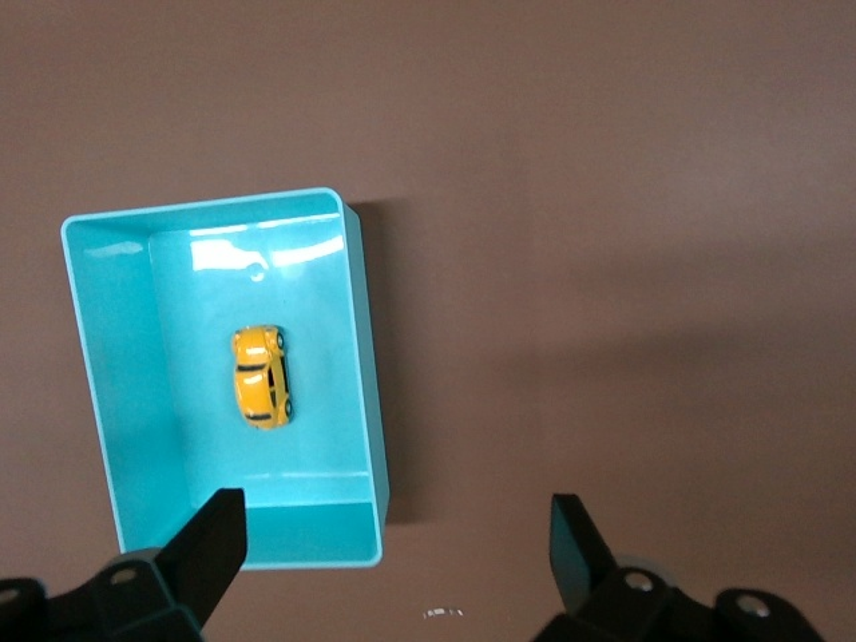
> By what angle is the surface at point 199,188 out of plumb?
90°
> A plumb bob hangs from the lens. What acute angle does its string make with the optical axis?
9°
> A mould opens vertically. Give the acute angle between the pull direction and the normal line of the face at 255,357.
21°
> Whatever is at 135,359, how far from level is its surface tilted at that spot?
85°
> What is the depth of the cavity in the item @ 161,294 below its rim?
9.4 cm
